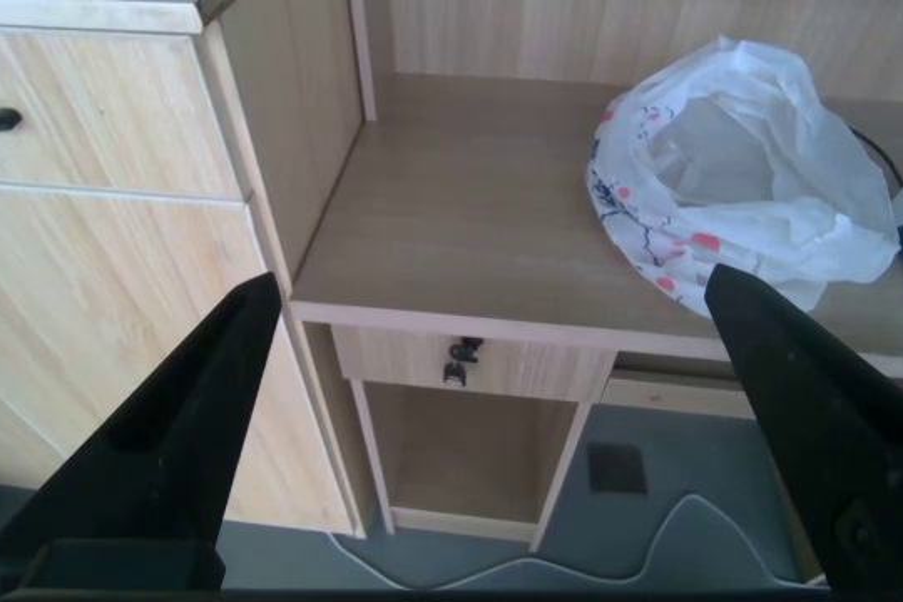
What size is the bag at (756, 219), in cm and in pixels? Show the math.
Actual span ≈ 28.3 cm
Opposite edges: (652, 74), (817, 303)
Apparent span = √((817 - 652)² + (303 - 74)²) = 282 px
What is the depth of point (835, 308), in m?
0.508
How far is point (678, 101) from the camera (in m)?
0.568
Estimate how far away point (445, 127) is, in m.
0.675
